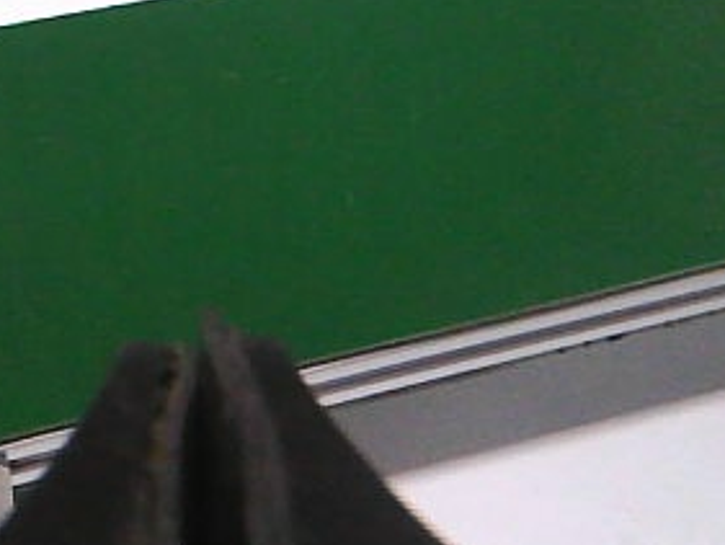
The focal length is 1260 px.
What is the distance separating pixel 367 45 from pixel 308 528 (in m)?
0.332

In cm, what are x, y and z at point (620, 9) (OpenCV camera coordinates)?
(8.4, -8.7, 42.6)

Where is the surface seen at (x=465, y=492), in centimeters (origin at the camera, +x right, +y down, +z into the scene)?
(3.0, 6.4, 39.4)

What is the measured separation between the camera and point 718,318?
391 millimetres

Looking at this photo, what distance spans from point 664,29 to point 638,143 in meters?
0.054

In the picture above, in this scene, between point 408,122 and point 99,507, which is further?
point 408,122

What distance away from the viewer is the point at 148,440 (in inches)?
3.85

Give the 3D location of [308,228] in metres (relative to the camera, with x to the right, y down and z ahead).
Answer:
(-0.015, -0.012, 0.357)

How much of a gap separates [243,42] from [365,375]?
0.404 ft

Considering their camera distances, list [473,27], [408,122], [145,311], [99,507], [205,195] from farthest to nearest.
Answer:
[473,27]
[408,122]
[205,195]
[145,311]
[99,507]

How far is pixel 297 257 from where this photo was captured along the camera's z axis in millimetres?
351

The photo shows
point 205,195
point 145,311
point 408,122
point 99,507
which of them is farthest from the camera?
point 408,122

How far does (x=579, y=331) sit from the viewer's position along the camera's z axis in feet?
1.187

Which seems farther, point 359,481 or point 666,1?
point 666,1

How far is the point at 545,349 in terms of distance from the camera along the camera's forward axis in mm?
362

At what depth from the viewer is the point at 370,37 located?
16.00 inches

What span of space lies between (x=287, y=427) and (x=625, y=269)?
27.0 cm

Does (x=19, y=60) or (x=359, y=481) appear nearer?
(x=359, y=481)

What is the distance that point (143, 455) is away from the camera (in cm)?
9.5

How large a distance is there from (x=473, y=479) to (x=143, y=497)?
31.5 centimetres

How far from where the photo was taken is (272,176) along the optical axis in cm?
36.8

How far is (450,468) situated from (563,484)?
1.30 inches

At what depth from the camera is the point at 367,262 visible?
0.353m
